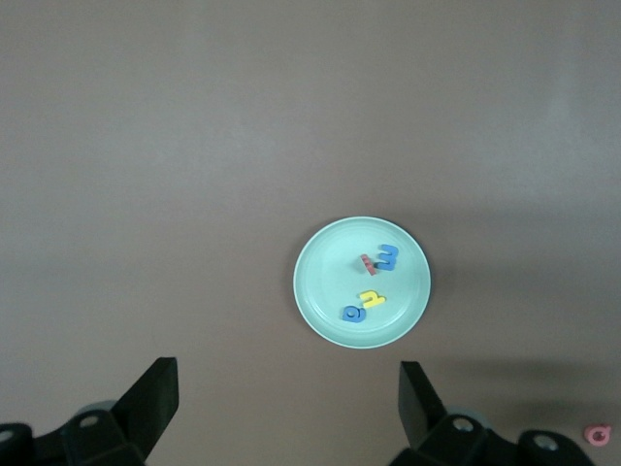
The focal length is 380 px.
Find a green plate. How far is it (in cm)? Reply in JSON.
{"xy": [331, 277], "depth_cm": 57.6}
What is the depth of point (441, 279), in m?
0.570
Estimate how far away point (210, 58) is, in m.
0.542
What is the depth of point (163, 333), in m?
0.609
